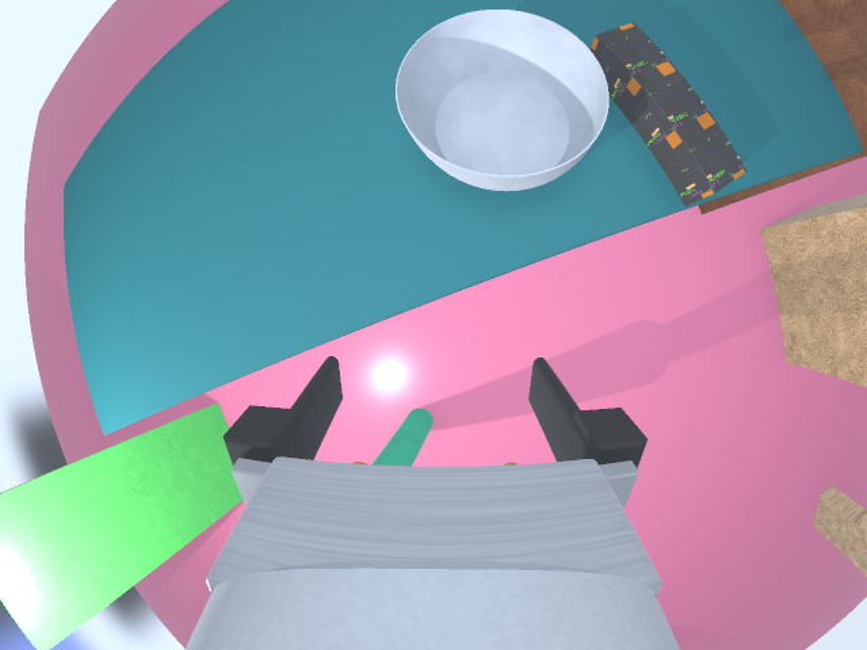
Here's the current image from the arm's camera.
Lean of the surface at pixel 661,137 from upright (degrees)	0°
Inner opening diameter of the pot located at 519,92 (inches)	7.7 inches
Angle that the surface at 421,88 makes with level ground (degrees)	77°
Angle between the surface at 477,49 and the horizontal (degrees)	76°
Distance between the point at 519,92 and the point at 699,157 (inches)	8.5 inches
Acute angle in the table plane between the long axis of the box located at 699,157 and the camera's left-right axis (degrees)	58°
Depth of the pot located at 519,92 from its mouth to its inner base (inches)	3.7 inches
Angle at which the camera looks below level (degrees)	78°
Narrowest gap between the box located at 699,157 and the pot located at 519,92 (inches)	1.7 inches
